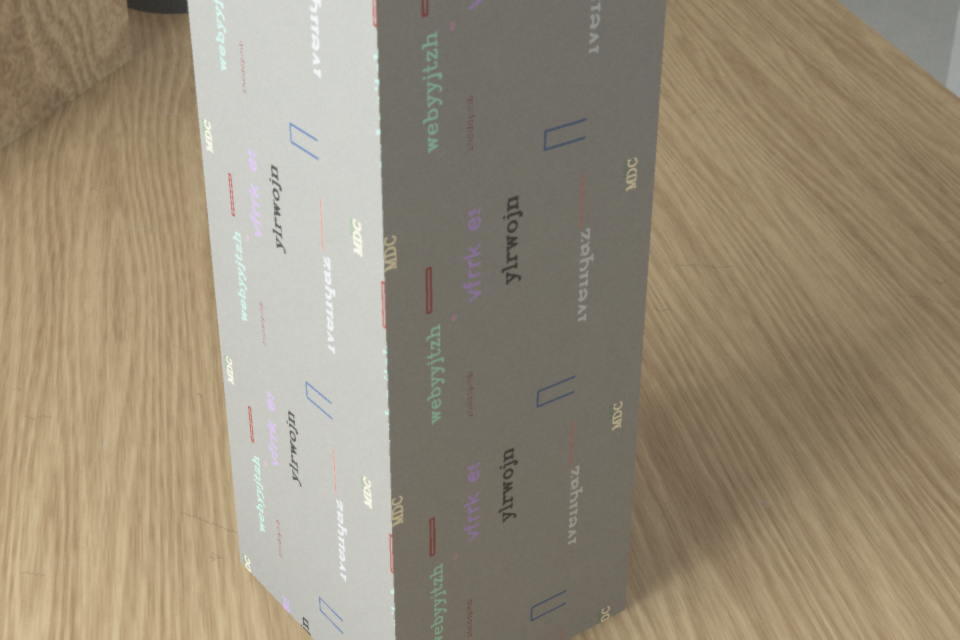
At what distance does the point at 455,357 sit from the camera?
31.2 cm

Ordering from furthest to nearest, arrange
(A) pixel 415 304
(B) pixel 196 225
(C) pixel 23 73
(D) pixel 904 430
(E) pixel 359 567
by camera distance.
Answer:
(C) pixel 23 73 > (B) pixel 196 225 > (D) pixel 904 430 > (E) pixel 359 567 > (A) pixel 415 304

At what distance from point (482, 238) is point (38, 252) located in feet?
0.985

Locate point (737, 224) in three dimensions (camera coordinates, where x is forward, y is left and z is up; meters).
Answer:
(0.578, -0.098, 0.036)

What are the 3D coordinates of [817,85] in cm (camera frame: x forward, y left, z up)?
(70.3, -15.6, 10.8)

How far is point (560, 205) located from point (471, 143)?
30 mm

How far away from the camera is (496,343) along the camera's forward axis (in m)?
0.318

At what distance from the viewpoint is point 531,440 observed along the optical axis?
0.338 metres

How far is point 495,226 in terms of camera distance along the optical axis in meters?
0.304

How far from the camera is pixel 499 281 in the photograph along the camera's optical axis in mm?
311

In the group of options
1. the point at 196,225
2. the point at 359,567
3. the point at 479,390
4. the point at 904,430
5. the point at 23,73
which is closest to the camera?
the point at 479,390

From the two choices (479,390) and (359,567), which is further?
(359,567)

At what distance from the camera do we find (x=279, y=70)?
301mm

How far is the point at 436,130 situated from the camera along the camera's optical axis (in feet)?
0.933

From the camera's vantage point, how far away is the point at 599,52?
0.989 feet

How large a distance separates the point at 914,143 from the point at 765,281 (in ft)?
0.486

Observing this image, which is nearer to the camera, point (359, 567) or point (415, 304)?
point (415, 304)

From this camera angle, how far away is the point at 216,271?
0.357m

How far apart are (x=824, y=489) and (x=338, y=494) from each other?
16.0 centimetres

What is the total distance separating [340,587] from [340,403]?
53mm

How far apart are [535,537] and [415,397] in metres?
0.061

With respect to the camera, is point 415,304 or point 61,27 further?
point 61,27

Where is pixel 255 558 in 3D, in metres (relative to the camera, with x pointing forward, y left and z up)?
(0.393, 0.058, -0.062)
